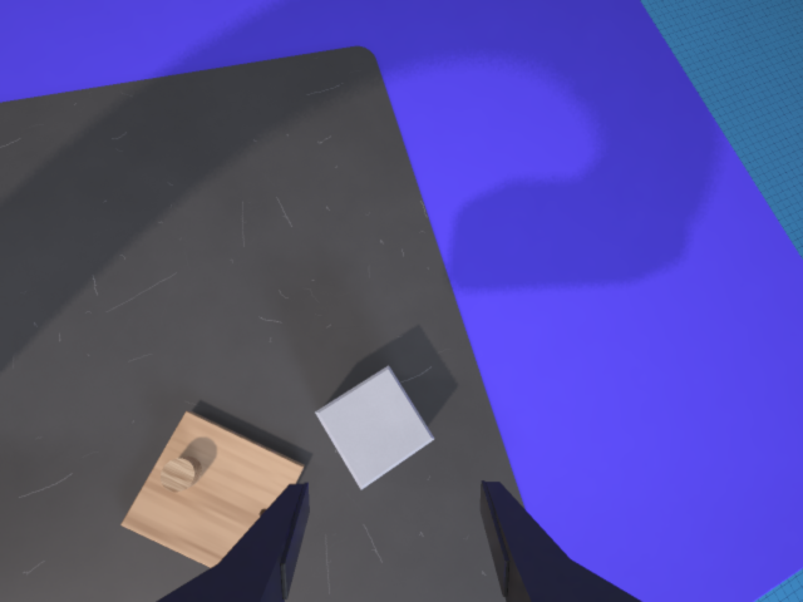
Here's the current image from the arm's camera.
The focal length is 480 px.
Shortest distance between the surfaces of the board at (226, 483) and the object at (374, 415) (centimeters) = 2
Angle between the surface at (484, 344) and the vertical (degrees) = 90
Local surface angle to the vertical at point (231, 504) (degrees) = 90
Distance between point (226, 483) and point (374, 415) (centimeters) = 9
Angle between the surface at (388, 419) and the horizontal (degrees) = 0
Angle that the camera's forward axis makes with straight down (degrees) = 16
